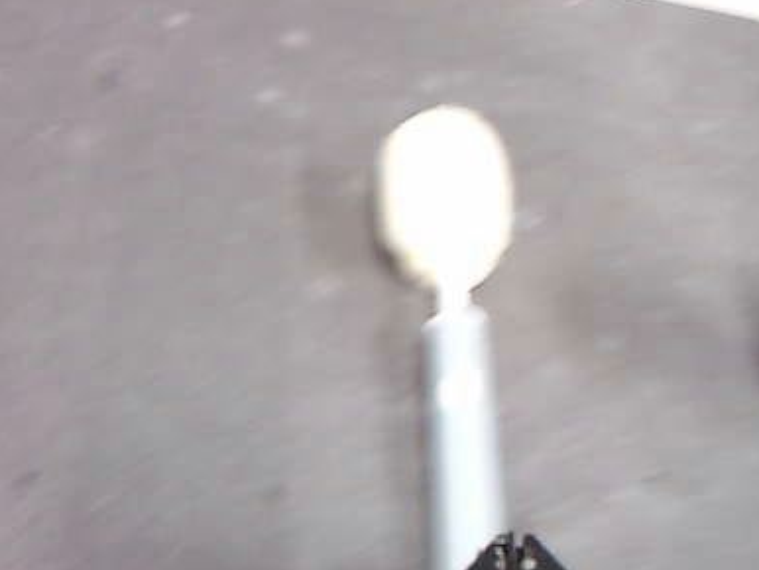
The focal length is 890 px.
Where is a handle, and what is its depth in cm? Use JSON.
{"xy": [467, 482], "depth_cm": 30.6}
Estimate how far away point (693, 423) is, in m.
0.38
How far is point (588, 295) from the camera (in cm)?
42.4
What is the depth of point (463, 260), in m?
0.37
